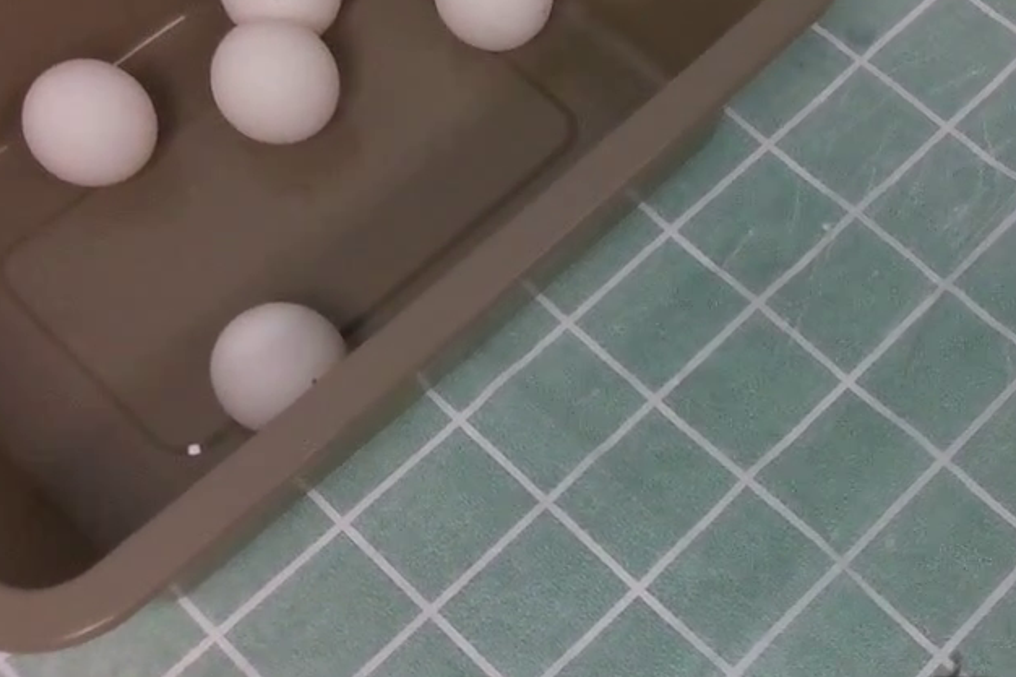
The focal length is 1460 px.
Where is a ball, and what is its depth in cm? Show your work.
Position in the image: (91, 122)
Edge pixels: (38, 159), (141, 86)
Size in the image = √((141 − 38)² + (159 − 86)²) = 126 px
True size ≈ 3.8 cm
Depth = focal length × true size / size in the image = 1460 × 3.8 / 126 = 44.0 cm
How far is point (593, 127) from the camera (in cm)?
48.8
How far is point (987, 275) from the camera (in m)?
0.475
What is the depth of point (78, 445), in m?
0.441
